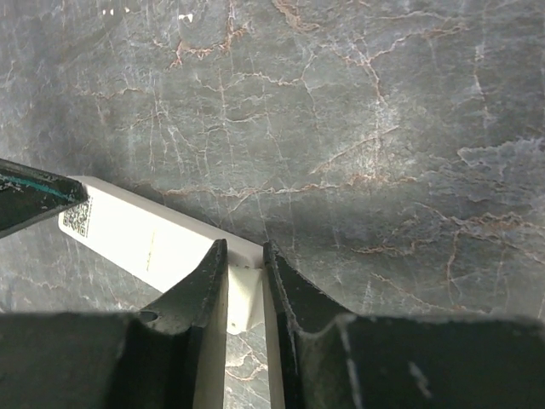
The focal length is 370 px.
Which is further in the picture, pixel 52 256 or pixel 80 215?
pixel 52 256

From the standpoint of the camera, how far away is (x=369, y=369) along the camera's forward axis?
0.032 metres

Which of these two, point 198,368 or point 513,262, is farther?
point 513,262

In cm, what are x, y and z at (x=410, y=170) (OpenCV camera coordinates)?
(4.5, -1.1, 12.4)

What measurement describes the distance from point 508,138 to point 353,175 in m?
0.047

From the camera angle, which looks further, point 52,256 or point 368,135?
point 52,256

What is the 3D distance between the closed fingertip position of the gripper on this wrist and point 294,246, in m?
0.021

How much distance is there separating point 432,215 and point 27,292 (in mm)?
366

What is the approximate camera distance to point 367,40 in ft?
0.406

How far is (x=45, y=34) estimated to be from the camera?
0.234 m

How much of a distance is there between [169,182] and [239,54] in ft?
0.251

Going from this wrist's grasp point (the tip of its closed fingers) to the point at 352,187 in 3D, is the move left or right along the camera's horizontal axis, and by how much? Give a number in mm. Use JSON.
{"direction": "right", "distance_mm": 40}

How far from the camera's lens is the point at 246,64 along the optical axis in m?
0.152

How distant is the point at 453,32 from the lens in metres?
0.110

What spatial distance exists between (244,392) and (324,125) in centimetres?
14.1

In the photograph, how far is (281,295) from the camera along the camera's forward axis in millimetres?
90

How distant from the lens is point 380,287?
137 mm

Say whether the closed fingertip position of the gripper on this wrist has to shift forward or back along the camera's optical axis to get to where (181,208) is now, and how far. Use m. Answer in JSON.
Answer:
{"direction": "forward", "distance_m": 0.041}

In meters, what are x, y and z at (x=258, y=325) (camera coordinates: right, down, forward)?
(-0.007, 0.058, 0.175)

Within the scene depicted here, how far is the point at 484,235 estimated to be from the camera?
0.116 metres

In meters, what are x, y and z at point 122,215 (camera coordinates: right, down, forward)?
(-0.079, 0.006, 0.189)

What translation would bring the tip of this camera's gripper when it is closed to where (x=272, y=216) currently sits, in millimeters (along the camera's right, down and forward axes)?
(10, -12, 10)

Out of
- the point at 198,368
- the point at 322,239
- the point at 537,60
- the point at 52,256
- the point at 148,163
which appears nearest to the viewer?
the point at 198,368

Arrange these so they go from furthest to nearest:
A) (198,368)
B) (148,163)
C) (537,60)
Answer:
(148,163) → (537,60) → (198,368)

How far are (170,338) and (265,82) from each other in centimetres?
12.5

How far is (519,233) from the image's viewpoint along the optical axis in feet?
0.363

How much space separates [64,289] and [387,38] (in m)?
0.292
